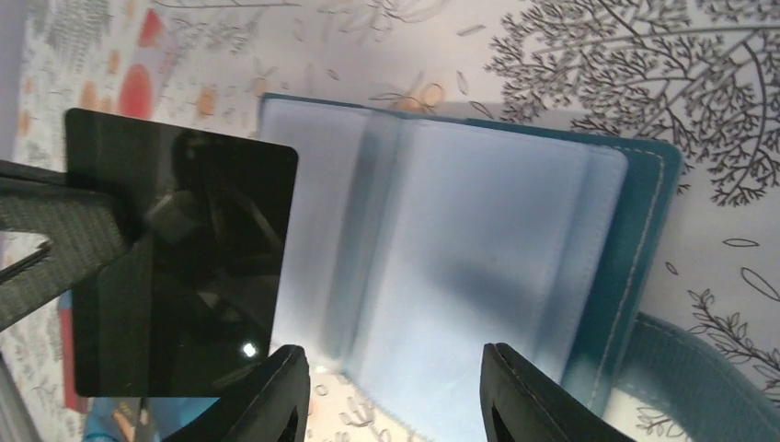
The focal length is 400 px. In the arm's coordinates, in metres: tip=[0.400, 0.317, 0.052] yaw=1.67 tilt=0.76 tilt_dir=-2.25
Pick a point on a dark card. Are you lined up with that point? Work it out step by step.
Dark card: pixel (174, 308)
Spot straight below the gripper: (452, 342)
Gap right in the picture ≈ -0.060 m
Gap up in the picture ≈ 0.012 m
Picture right, in the arm's axes = (cos(yaw), sin(yaw)) = (cos(1.67), sin(1.67)) = (-0.099, 0.995)
Picture up, in the arm's axes = (-sin(yaw), cos(yaw)) = (-0.995, -0.099)
Move = gap right * picture right + gap up * picture up = -0.060 * (-0.099, 0.995) + 0.012 * (-0.995, -0.099) = (-0.006, -0.061) m
Target = tip + move = (0.400, 0.317) + (-0.006, -0.061) = (0.394, 0.256) m
Length of the move = sqrt((-0.006)^2 + (-0.061)^2) = 0.061 m
Lined up (within 0.02 m)? 0.061 >= 0.02, so no
